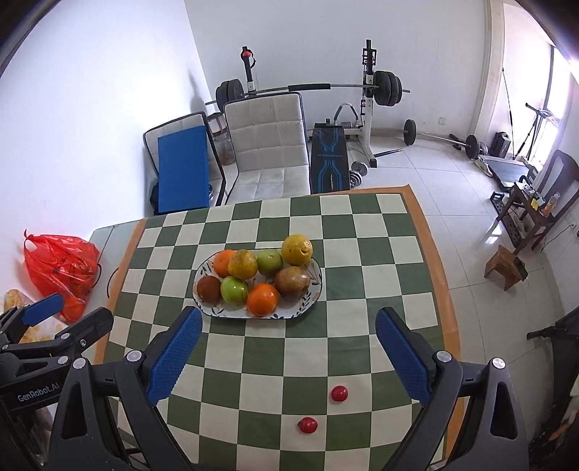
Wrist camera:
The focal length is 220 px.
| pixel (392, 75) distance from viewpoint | 1203 mm |
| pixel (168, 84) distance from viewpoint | 1089 mm |
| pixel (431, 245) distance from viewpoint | 457 mm |
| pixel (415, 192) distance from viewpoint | 1540 mm |
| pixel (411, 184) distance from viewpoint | 1597 mm |
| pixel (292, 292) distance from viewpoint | 389 mm |
